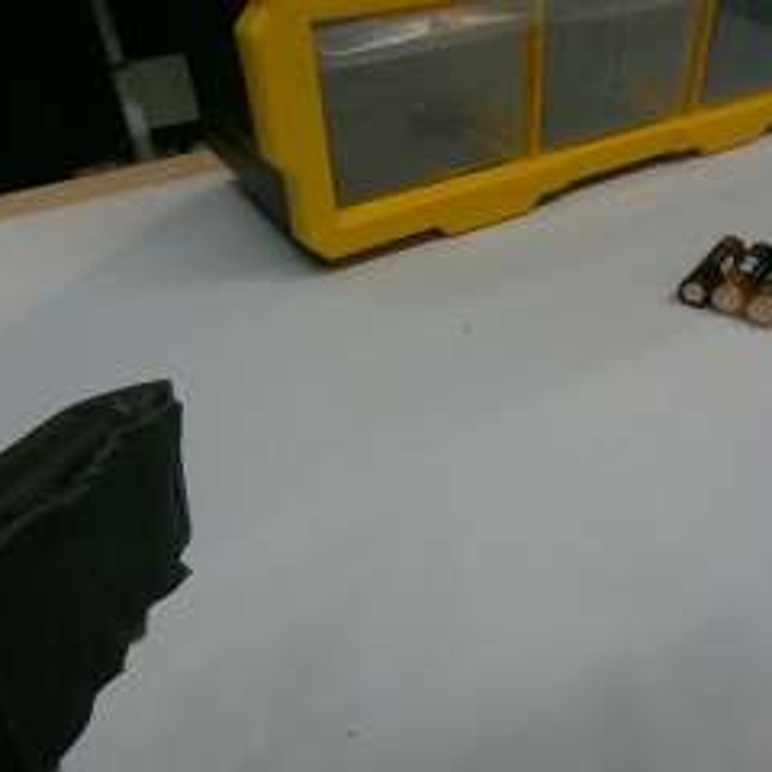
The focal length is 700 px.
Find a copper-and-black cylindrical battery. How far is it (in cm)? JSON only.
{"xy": [722, 262], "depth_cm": 30.7}
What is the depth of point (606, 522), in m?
0.21
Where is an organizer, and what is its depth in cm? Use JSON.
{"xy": [410, 114], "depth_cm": 32.0}
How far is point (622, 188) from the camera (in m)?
0.40
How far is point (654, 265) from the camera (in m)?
0.33
